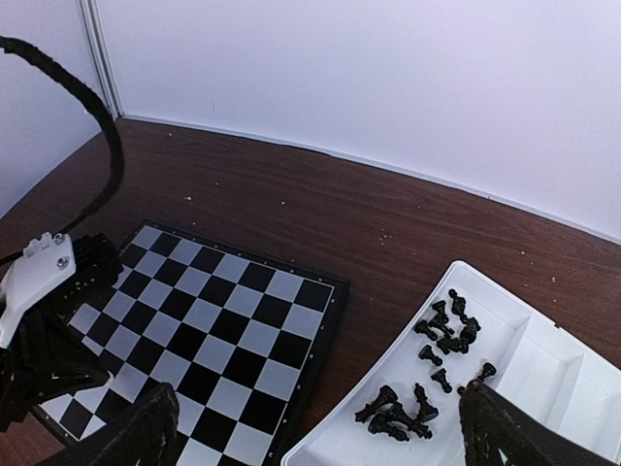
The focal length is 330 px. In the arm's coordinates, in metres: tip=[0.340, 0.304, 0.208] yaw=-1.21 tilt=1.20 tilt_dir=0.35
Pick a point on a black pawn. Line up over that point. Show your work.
Black pawn: pixel (386, 395)
Going straight down, the gripper lands at: (320, 460)
Gap right in the image ~ 0.058 m
Gap up in the image ~ 0.054 m
Image right, in the arm's axes = (cos(yaw), sin(yaw)) = (cos(-1.21), sin(-1.21)) = (0.353, -0.936)
Image up, in the arm's axes = (-sin(yaw), cos(yaw)) = (0.936, 0.353)
Move = gap right * image right + gap up * image up = 0.058 * (0.353, -0.936) + 0.054 * (0.936, 0.353) = (0.071, -0.035) m
New position = tip + move = (0.340, 0.304) + (0.071, -0.035) = (0.411, 0.269) m
Length of the move = sqrt(0.071**2 + (-0.035)**2) = 0.079 m
Already lined up (within 0.02 m)? 0.079 >= 0.02, so no
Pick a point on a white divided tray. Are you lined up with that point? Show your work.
White divided tray: pixel (550, 374)
Going straight down, the gripper lands at: (320, 460)
Gap right in the image ~ 0.250 m
Gap up in the image ~ 0.053 m
Image right, in the arm's axes = (cos(yaw), sin(yaw)) = (cos(-1.21), sin(-1.21)) = (0.353, -0.936)
Image up, in the arm's axes = (-sin(yaw), cos(yaw)) = (0.936, 0.353)
Move = gap right * image right + gap up * image up = 0.250 * (0.353, -0.936) + 0.053 * (0.936, 0.353) = (0.138, -0.215) m
New position = tip + move = (0.340, 0.304) + (0.138, -0.215) = (0.478, 0.089) m
Length of the move = sqrt(0.138**2 + (-0.215)**2) = 0.255 m
Lined up (within 0.02 m)? 0.255 >= 0.02, so no
